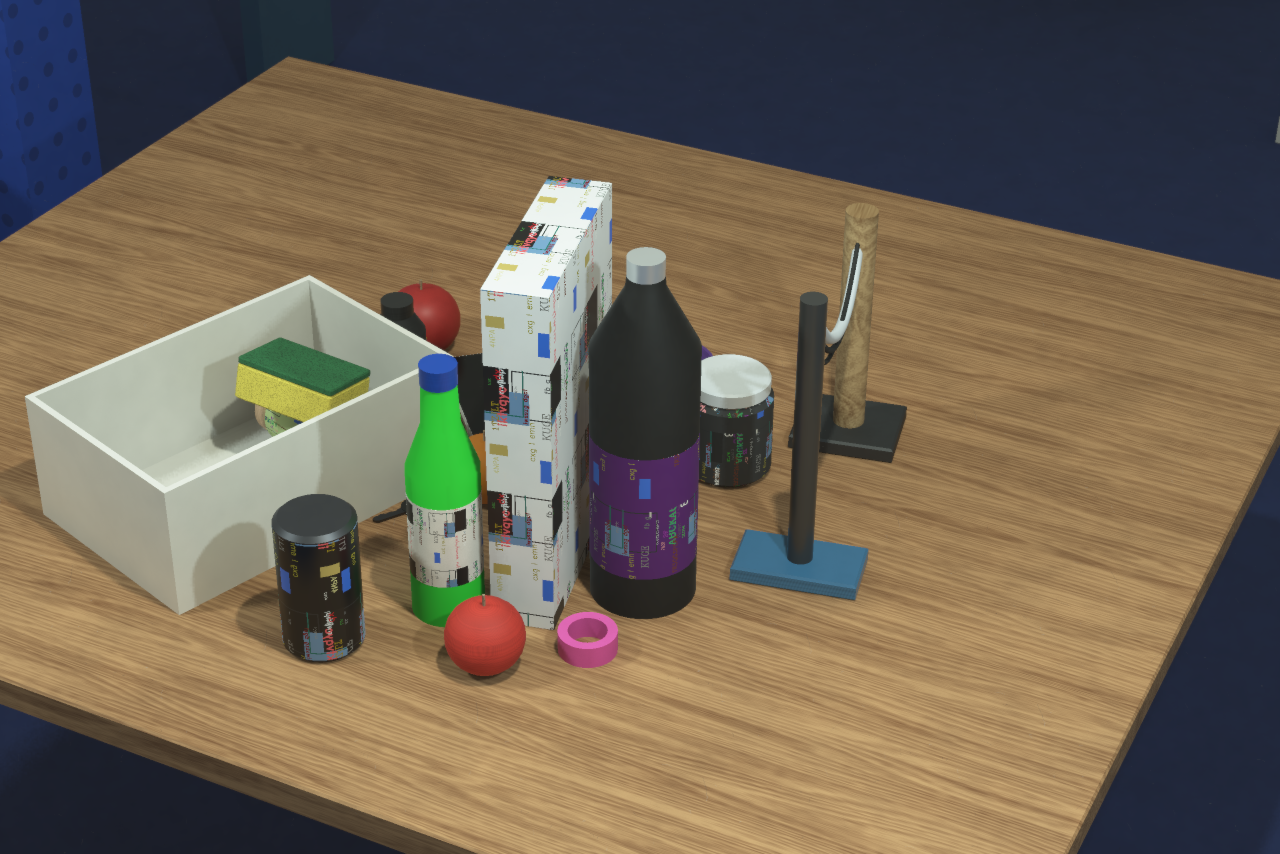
1. What's the depth to the jar at column 735, row 421? Measure in m. Answer in JSON.
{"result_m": 2.02}
2. For the spot at pixel column 462, row 302 and the sponge at column 297, row 379, which is farther from the camera? Answer in JSON.
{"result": "spot at pixel column 462, row 302"}
3. how far apart the sponge at column 297, row 379 and the jar at column 735, row 421
Measure in m. Answer in JSON.
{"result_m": 0.38}
4. Is the spot at pixel column 186, row 824 or the can at column 319, row 577 the nearer one? Answer in JSON.
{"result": "can at column 319, row 577"}
